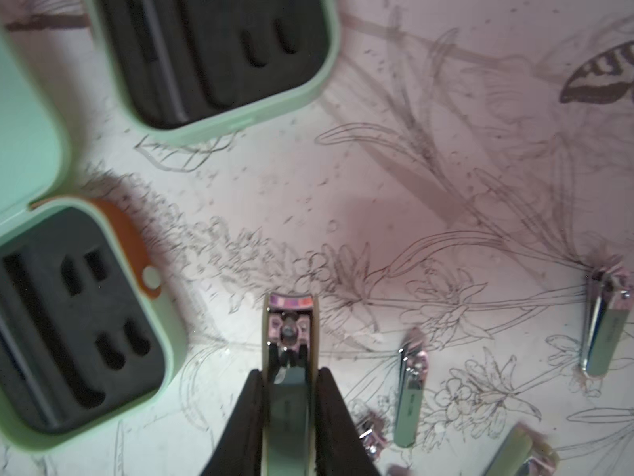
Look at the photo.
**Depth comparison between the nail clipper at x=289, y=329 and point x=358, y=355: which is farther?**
Point x=358, y=355

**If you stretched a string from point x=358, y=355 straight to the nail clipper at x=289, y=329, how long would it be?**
7.7 centimetres

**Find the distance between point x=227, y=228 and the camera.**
14.1 centimetres

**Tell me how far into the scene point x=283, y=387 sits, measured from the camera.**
9.1 centimetres

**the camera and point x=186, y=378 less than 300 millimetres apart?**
Yep

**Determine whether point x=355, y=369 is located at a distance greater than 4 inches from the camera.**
Yep

